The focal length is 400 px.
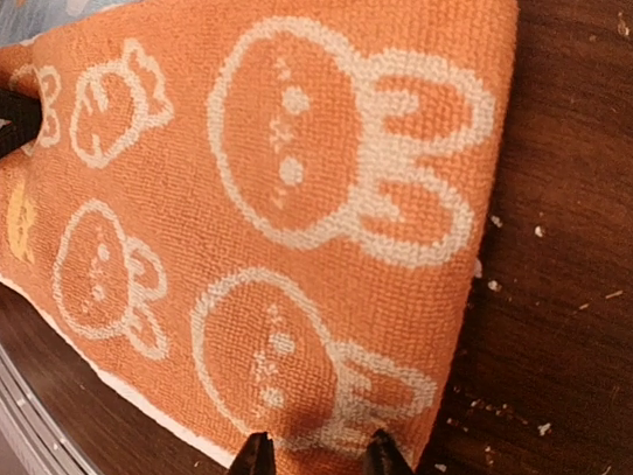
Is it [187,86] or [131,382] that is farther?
[131,382]

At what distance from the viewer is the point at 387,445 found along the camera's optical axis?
0.081 meters

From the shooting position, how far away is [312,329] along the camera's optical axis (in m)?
0.087

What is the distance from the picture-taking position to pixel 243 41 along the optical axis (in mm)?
83

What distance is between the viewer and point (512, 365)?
0.261 ft

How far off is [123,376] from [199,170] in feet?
0.262

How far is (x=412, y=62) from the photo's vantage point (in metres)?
0.065

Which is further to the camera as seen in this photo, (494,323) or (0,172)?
(0,172)

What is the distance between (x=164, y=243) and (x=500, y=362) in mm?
94

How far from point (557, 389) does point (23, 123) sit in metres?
0.224

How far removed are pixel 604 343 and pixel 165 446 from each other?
0.160 m

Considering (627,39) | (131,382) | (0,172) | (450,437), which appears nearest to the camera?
(627,39)

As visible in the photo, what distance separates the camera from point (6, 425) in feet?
0.872

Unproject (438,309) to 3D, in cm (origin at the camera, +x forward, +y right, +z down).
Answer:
(7.3, 2.4, 1.4)

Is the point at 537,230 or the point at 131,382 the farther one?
the point at 131,382

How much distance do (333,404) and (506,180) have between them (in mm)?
63

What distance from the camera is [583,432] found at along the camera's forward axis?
71 millimetres

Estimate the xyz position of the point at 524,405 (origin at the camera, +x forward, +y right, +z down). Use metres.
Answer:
(0.078, 0.049, 0.039)

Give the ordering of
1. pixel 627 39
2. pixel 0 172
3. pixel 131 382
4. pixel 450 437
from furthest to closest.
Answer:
pixel 0 172
pixel 131 382
pixel 450 437
pixel 627 39

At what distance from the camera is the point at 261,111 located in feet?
0.281

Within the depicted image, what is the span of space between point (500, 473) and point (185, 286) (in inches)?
3.90

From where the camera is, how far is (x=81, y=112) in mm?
120

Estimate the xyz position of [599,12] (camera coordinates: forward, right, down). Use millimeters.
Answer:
(63, 63, -50)
